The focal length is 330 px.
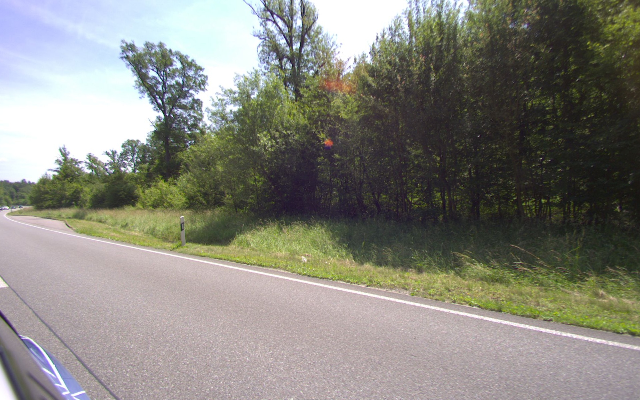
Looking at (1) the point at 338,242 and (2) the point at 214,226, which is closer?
(1) the point at 338,242

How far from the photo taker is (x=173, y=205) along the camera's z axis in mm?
31116

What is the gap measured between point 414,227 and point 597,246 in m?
5.20

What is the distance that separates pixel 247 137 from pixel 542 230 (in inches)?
512

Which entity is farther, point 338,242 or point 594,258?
point 338,242

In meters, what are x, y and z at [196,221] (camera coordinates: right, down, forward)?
(-6.85, 1.28, 19.16)

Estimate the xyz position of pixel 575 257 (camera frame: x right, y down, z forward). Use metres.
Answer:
(5.29, 1.15, 6.76)

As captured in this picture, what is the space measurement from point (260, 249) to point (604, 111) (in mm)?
11608

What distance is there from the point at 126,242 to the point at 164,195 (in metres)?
20.2

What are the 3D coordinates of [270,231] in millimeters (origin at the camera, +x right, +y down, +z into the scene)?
(-1722, 1215, 12871)

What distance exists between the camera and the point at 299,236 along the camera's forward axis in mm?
12142

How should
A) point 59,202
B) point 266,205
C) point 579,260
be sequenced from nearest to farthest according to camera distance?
point 579,260 → point 266,205 → point 59,202

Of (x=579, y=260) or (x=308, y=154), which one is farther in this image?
(x=308, y=154)

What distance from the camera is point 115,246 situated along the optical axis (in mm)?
12403

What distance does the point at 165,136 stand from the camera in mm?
54549

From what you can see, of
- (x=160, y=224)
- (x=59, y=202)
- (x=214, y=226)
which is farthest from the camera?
(x=59, y=202)

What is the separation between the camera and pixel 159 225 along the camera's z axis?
20908mm

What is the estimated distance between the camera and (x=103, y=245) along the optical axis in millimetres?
12883

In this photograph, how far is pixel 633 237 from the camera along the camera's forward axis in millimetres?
7740

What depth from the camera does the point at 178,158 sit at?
61.8 metres

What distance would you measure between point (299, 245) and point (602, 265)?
7.32 meters

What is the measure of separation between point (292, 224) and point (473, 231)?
25.2 ft

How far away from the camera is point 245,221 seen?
16765 millimetres
